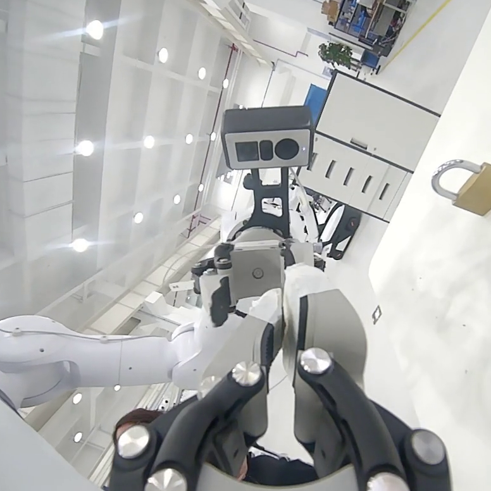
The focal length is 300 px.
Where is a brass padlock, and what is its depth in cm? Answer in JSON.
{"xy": [490, 183], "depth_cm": 25.9}
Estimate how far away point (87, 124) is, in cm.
373.2
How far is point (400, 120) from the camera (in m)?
2.136
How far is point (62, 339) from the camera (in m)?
0.493
